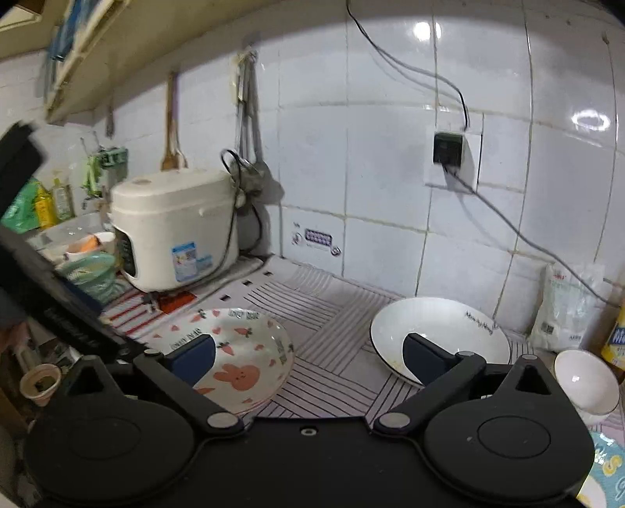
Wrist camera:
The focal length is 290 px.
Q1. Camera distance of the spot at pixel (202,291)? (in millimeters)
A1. approximately 517 millimeters

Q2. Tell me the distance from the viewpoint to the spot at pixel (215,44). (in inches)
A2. approximately 20.8 inches

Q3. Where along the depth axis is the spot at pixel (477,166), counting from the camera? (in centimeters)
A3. approximately 36.1 centimeters

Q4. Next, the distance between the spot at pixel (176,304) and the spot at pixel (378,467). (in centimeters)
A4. approximately 50.1 centimeters

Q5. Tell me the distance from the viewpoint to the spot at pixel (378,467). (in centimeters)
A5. approximately 4.4 centimeters

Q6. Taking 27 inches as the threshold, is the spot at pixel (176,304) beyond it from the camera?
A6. no

